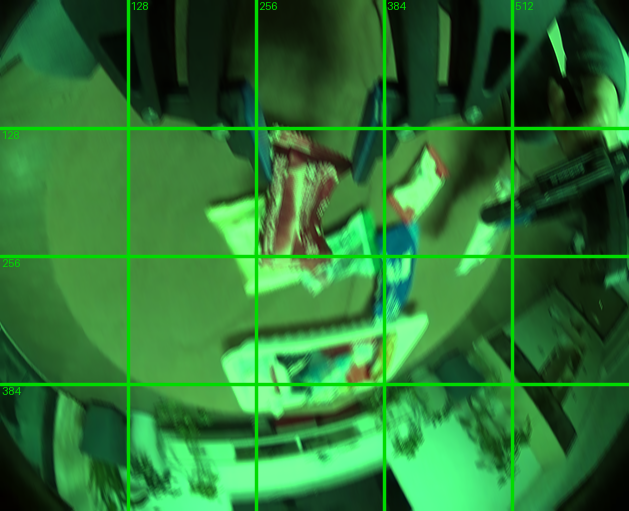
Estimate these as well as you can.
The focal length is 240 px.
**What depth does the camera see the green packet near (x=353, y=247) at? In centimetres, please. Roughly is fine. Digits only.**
22

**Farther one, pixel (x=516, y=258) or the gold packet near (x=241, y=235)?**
pixel (x=516, y=258)

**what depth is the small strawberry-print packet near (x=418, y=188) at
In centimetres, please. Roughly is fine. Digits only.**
20

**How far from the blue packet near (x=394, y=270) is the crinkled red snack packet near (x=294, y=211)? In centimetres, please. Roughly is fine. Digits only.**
15

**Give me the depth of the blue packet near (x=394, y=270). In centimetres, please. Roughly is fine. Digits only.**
22

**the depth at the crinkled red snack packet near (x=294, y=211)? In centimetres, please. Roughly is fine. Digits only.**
12

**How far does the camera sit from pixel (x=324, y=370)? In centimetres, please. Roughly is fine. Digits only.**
28

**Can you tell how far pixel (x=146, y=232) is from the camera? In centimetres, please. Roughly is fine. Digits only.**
16

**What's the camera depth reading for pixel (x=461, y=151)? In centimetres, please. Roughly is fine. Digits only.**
21

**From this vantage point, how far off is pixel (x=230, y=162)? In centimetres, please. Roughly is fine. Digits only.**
16

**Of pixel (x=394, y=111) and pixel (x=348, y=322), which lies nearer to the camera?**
pixel (x=394, y=111)

